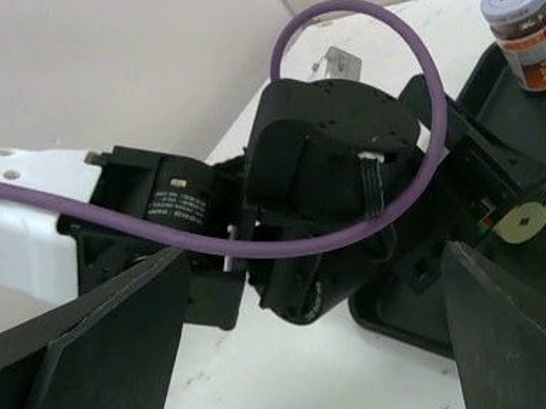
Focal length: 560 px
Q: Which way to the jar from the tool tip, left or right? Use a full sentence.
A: To center on the jar, the arm must translate right.
